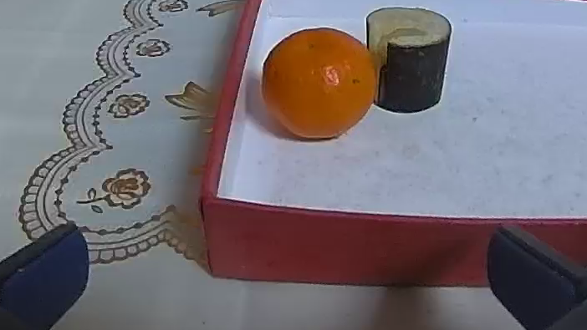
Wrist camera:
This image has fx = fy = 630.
Measured across, the orange comes to 4.4 centimetres.
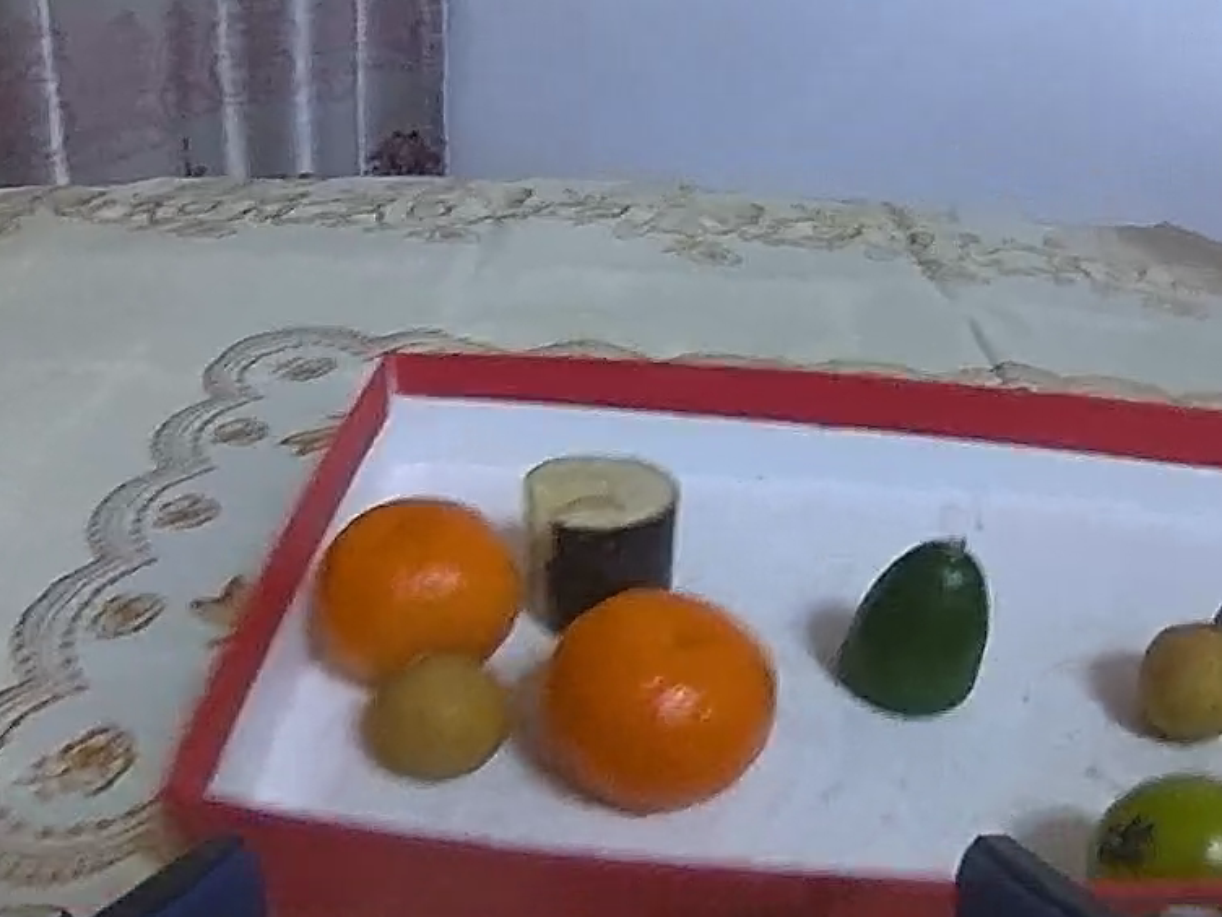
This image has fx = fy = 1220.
Measured across, the green fruit located at x=912, y=644 comes to 3.0 centimetres.
